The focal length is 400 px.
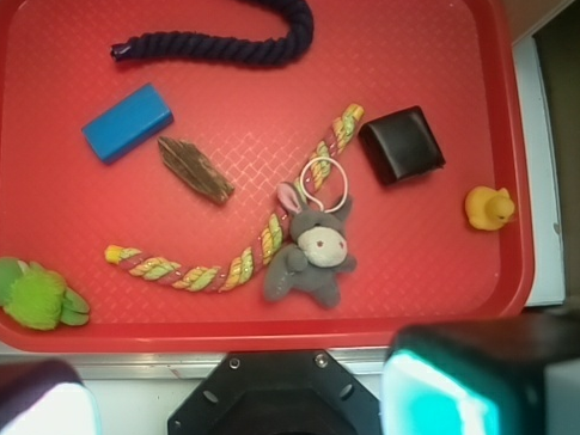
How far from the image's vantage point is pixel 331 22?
1.039 feet

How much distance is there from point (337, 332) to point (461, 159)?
6.44 inches

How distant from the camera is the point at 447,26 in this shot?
330 mm

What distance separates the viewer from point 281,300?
0.283 meters

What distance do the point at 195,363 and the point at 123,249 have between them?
97 mm

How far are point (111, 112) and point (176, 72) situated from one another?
5.8 centimetres

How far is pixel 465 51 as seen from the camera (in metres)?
0.330

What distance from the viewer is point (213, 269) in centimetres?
27.0

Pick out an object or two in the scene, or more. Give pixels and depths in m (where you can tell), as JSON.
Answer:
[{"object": "striped rope", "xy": [272, 239]}, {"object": "blue block", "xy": [126, 121], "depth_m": 0.274}, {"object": "dark blue rope", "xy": [229, 41]}, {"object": "red tray", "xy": [240, 335], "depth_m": 0.266}, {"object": "wood chip", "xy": [196, 169], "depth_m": 0.274}]

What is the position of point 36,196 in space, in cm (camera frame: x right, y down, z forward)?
(-18.5, -1.7, 26.9)

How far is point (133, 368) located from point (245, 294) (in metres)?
0.097

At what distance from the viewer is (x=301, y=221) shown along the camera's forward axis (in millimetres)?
268

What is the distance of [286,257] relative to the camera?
0.263m

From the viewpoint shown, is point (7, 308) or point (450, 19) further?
point (450, 19)

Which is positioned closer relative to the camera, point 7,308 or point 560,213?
point 7,308

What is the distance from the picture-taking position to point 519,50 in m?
0.339

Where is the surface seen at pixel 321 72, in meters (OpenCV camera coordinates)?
(0.024, -0.111, 0.310)
